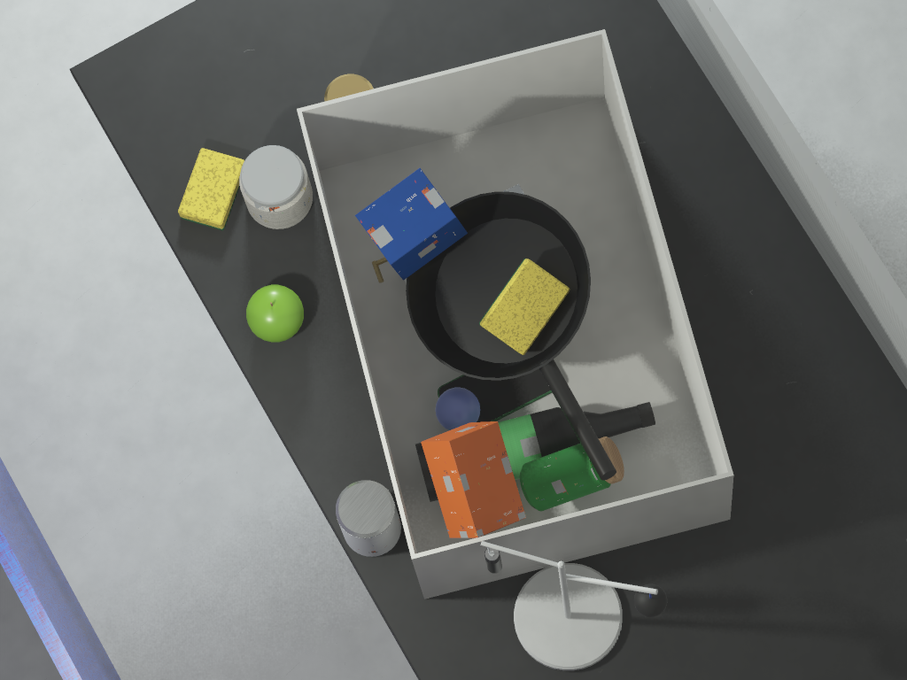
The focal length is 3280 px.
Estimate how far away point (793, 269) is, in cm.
424.0
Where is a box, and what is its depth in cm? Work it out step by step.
Location: (411, 224)
Opposite edges: (387, 191), (434, 256)
Size in pixels = sqrt((434 - 387)^2 + (256 - 191)^2) = 80 px
Physical size: about 10.3 cm
Distance from the camera = focal length * physical size / size in pixels = 3280 * 10.3 / 80 = 422.3 cm
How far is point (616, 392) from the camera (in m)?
4.202
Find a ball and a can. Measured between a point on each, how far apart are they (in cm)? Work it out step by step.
Ball: at (457, 408), depth: about 412.2 cm
Can: at (368, 518), depth: about 406.3 cm
Difference across the image: about 17.4 cm
Depth difference = 412.2 - 406.3 = 5.9 cm
Straight-line distance = sqrt(difference across the image^2 + depth difference^2) = sqrt(17.4^2 + 5.9^2) = 18.4 cm
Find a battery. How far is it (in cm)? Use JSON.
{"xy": [493, 560], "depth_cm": 388.5}
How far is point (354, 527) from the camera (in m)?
4.061
